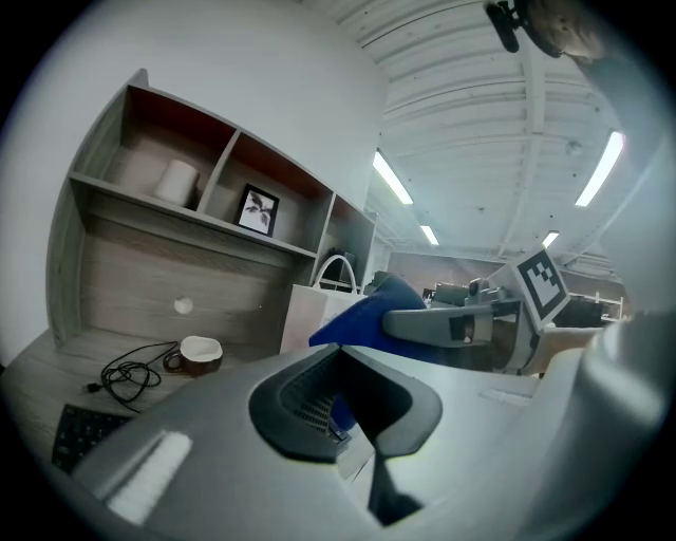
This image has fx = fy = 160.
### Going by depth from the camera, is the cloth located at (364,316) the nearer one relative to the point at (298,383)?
no

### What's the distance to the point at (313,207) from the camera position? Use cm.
~52.9 centimetres

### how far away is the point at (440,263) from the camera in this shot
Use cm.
~476.3 centimetres

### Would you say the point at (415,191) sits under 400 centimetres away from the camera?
yes

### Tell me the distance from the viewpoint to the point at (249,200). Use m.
~0.402 metres

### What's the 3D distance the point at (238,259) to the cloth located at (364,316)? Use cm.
~42.6 centimetres

